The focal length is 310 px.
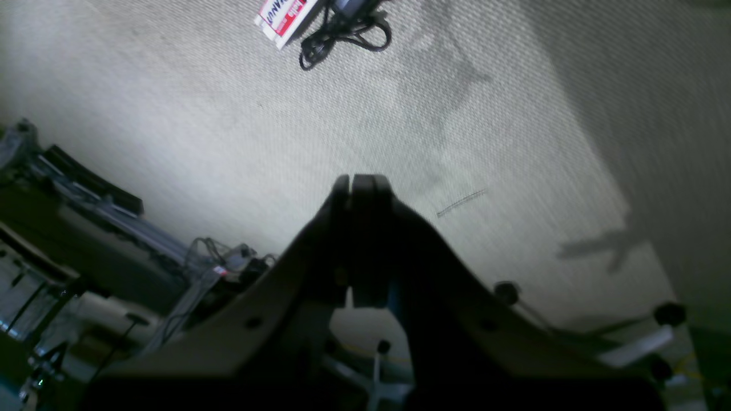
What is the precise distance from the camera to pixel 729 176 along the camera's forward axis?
47.8cm
